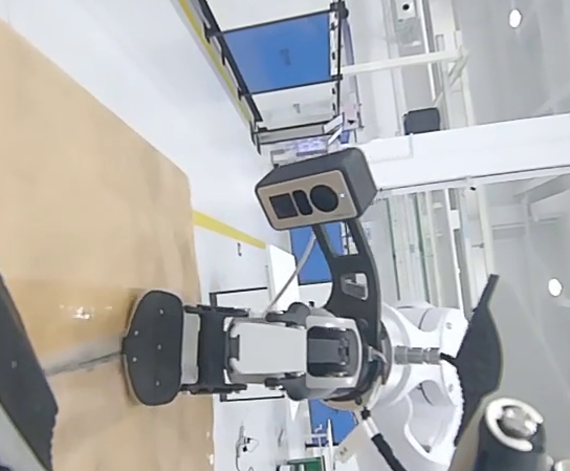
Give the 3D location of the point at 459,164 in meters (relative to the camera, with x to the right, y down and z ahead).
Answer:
(1.683, -0.686, 5.034)

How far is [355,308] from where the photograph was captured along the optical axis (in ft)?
1.05

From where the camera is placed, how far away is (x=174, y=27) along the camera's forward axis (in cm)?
309.3

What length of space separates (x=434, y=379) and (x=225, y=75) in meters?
4.35

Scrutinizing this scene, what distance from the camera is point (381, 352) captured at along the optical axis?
31.5cm

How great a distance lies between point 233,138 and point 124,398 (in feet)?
14.12

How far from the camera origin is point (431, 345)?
347 mm

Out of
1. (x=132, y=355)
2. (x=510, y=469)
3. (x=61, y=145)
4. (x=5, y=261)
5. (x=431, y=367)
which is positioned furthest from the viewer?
(x=431, y=367)

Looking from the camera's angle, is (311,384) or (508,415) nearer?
(508,415)

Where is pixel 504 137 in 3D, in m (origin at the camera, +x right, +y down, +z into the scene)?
(2.085, -0.926, 4.982)

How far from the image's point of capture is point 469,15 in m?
6.15

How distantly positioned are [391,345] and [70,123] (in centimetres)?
23.1

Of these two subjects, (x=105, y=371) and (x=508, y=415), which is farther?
(x=105, y=371)

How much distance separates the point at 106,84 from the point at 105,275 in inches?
81.58

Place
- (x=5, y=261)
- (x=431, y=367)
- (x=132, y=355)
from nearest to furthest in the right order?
(x=5, y=261) → (x=132, y=355) → (x=431, y=367)

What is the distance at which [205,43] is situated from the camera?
382.8cm

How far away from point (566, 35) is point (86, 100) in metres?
6.26

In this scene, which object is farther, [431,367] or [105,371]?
[431,367]

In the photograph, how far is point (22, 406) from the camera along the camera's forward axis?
3.40 inches

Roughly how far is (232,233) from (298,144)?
221.4 centimetres

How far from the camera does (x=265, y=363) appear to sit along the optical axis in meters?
0.27

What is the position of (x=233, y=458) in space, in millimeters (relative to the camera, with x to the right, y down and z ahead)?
(-333, 1467, 3197)

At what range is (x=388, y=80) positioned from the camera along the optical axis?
6.31 m
